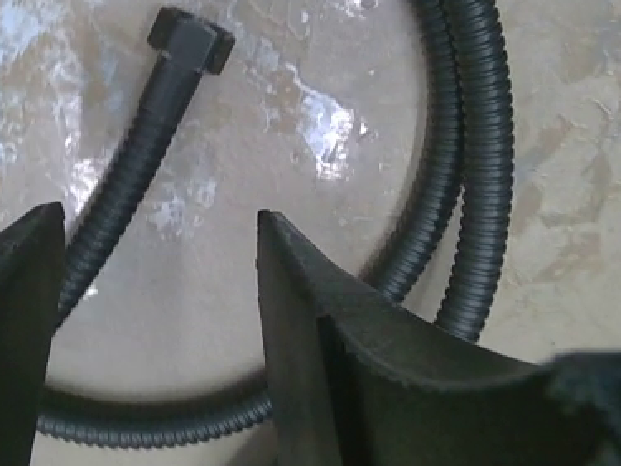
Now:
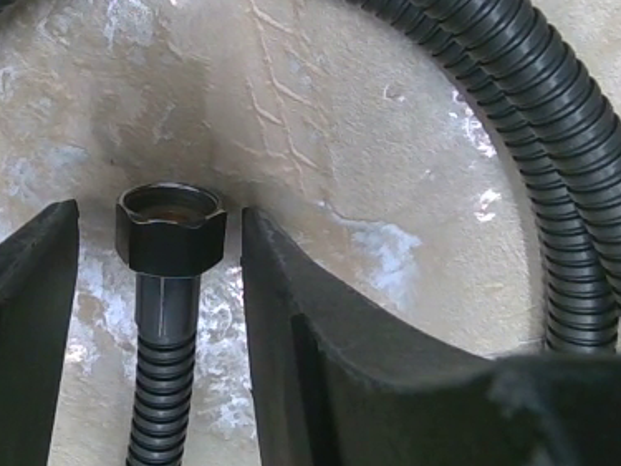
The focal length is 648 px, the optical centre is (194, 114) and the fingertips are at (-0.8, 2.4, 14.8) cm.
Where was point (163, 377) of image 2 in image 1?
[146, 149]
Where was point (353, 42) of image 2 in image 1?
out of view
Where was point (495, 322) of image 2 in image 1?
[376, 193]
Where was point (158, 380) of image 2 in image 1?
[141, 151]
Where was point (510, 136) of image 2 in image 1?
[434, 59]
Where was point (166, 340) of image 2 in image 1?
[159, 118]
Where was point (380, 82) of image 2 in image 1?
out of view
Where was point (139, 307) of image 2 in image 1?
[150, 85]
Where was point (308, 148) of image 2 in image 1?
[299, 24]
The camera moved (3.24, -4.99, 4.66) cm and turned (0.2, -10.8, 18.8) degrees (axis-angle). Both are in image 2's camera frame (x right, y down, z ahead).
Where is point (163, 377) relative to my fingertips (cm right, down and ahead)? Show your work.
Same point in image 1: (146, 149)
Lens distortion: small
Without the rotation = (146, 149) rotated by (-0.2, 10.8, -18.8) degrees = (281, 145)
Shift in y = 145 - 377 = -232 px
Pixels from centre = 145 - 114 = 31 px
Depth = (focal length * move down - pixels from centre * move ahead) / shift = (648 * (-4.99) - 31 * 4.66) / (-232) = (-3233.52 - 144.46) / (-232) = -3377.98 / (-232) = 14.6 cm
Right of the camera = (x - centre x) * depth / focal length = (163 - 194) * 14.6 / 648 = -0.7 cm
Down from the camera = (y - centre y) * depth / focal length = (377 - 114) * 14.6 / 648 = 5.9 cm
From the fingertips = (right, down, depth) - fingertips = (-0.7, 5.9, 14.6) - (-0.8, 2.4, 14.8) = (0.1, 3.5, -0.2) cm
Would the fingertips close on that exact spot? no
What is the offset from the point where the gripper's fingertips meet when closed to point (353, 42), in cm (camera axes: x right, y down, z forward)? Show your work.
Same point in image 1: out of view, so can't triangulate
Estimated depth: about 13.9 cm
Right of the camera = (x - centre x) * depth / focal length = (353 - 194) * 13.9 / 648 = 3.4 cm
Down from the camera = (y - centre y) * depth / focal length = (42 - 114) * 13.9 / 648 = -1.5 cm
From the fingertips = (right, down, depth) - fingertips = (3.4, -1.5, 13.9) - (-0.8, 2.4, 14.8) = (4.2, -3.9, -0.9) cm
Would the fingertips close on that exact spot? no
